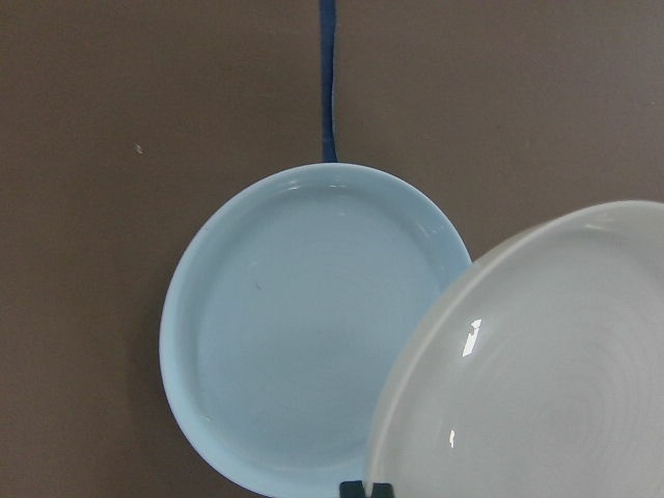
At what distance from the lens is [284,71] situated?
10.24 inches

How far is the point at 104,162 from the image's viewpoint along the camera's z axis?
0.775ft

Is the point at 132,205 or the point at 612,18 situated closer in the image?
the point at 132,205

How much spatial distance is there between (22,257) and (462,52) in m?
0.264

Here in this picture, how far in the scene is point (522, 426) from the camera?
176mm

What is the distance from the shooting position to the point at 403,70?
283 mm

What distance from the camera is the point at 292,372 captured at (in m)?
0.274

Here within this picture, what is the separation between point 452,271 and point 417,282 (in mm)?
23

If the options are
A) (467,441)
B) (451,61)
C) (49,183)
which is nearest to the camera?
(467,441)

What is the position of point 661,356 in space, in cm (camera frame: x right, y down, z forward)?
(12.6, 3.8, 18.7)

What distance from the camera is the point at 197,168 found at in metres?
0.251

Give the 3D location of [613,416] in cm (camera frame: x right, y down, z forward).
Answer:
(10.8, 6.0, 18.6)

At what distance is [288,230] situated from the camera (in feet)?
0.861

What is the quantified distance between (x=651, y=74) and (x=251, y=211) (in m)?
0.305

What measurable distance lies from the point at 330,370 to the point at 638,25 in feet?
1.038

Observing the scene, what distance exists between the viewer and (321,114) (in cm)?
27.0

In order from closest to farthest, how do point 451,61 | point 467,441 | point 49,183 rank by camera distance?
point 467,441, point 49,183, point 451,61

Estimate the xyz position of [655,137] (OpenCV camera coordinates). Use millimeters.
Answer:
(236, -88, 355)

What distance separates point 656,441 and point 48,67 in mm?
306

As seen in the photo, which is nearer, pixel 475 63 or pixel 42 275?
pixel 42 275

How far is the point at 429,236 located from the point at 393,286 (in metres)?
0.036

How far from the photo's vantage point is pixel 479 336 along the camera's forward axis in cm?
16.6

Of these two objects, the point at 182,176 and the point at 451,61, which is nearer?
the point at 182,176
